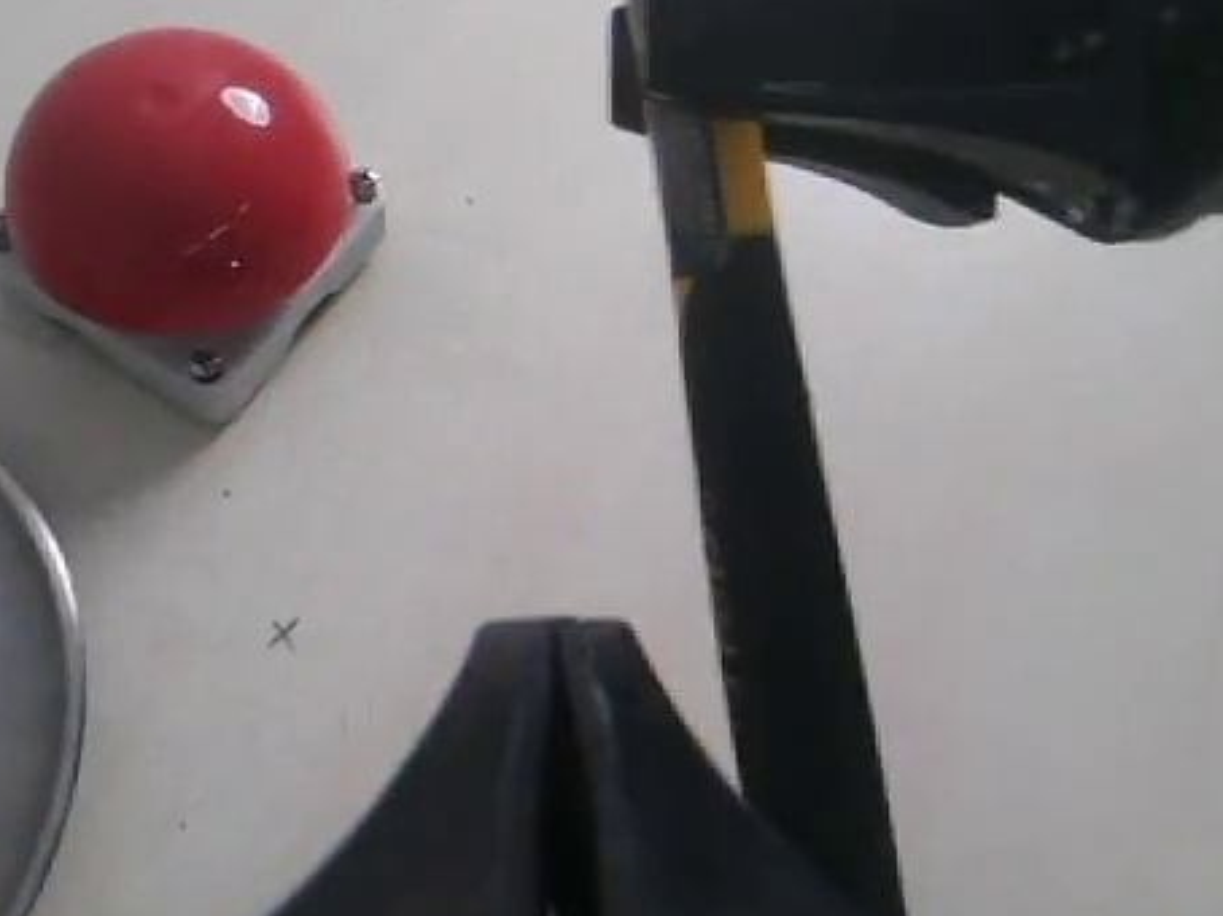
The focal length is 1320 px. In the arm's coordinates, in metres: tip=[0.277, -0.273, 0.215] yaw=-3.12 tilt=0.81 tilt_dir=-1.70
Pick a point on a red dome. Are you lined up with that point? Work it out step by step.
Red dome: pixel (173, 179)
Spot straight below the gripper: (407, 891)
Offset right in the picture ≈ -0.072 m
Offset up in the picture ≈ 0.161 m
Picture right, in the arm's axes = (cos(yaw), sin(yaw)) = (cos(-3.12), sin(-3.12)) = (-1.000, -0.022)
Picture up, in the arm's axes = (-sin(yaw), cos(yaw)) = (0.022, -1.000)
Move = offset right × picture right + offset up × picture up = -0.072 × (-1.000, -0.022) + 0.161 × (0.022, -1.000) = (0.076, -0.159) m
Goal = tip + move = (0.277, -0.273) + (0.076, -0.159) = (0.353, -0.432) m
Length of the move = √(0.076² + (-0.159)²) = 0.176 m
Lined up (within 0.02 m)? 0.176 ≥ 0.02, so no
